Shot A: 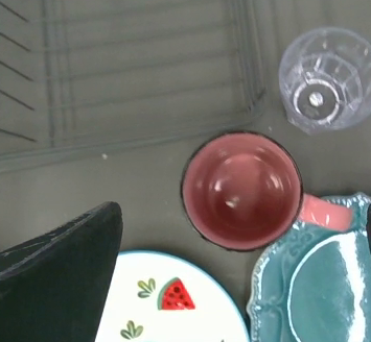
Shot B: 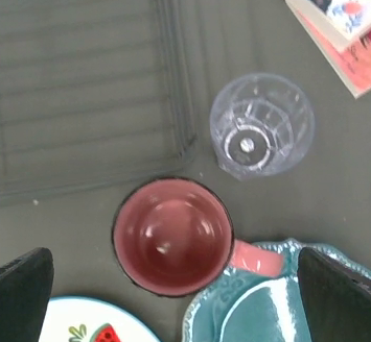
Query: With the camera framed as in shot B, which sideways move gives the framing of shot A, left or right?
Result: left
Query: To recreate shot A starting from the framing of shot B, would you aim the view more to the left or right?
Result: left
